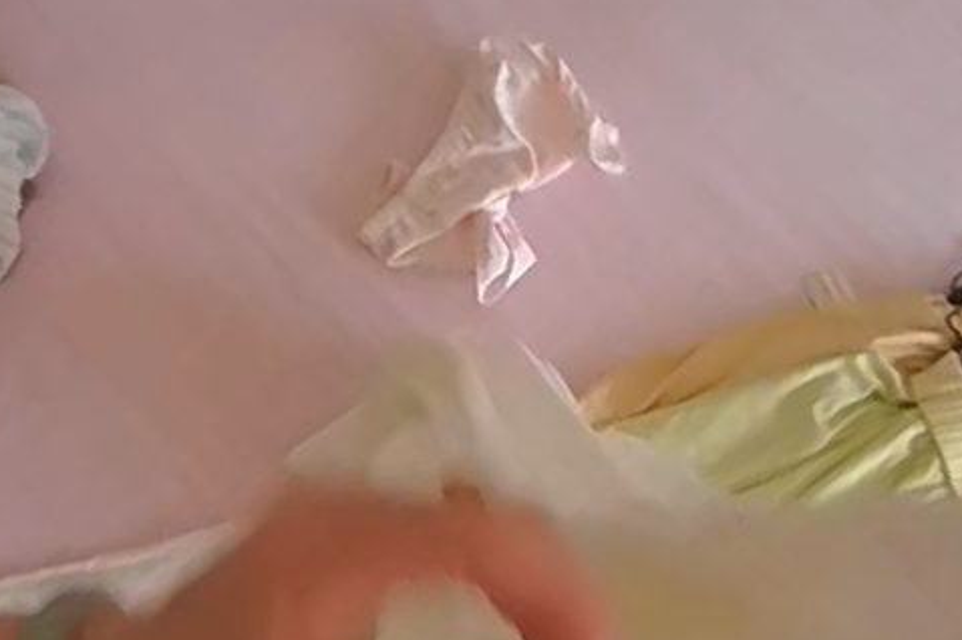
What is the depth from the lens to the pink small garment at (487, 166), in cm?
91.7
